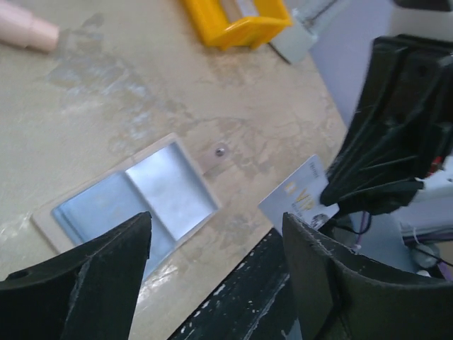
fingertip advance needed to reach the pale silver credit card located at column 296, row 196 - 0.040 metres
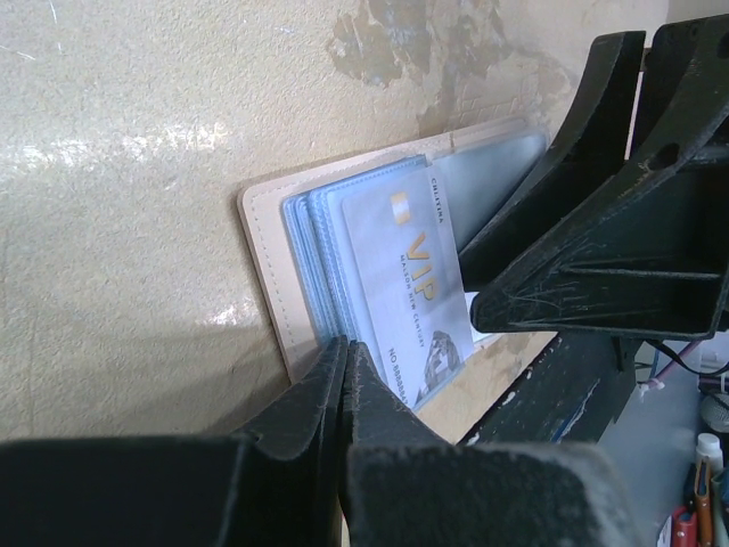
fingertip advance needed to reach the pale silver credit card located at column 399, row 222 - 0.041 metres
